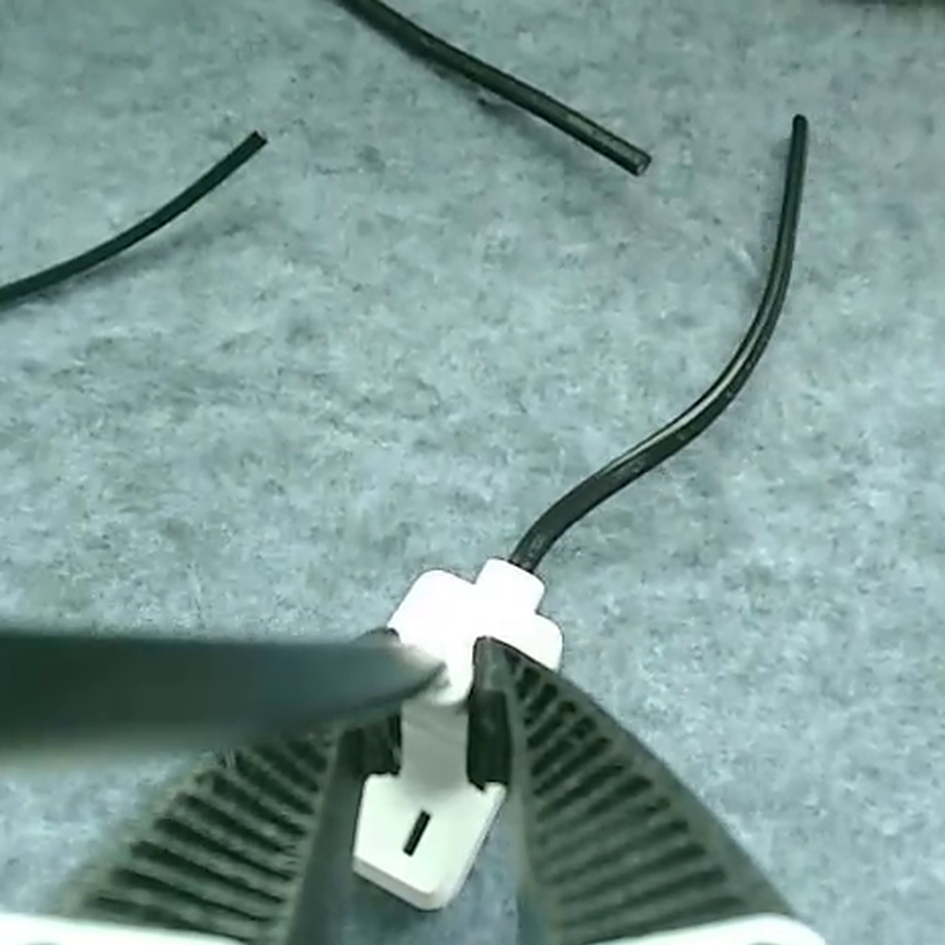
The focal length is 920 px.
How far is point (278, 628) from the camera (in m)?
0.17
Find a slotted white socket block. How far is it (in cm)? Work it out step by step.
Location: (428, 819)
Endpoints: (377, 882), (505, 563)
Apparent size = sqrt((505 - 377)^2 + (882 - 563)^2) = 344 px
Real size: about 5.3 cm
Depth = focal length * real size / apparent size = 920 * 5.3 / 344 = 14.2 cm
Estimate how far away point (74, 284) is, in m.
0.21
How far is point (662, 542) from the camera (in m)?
0.17
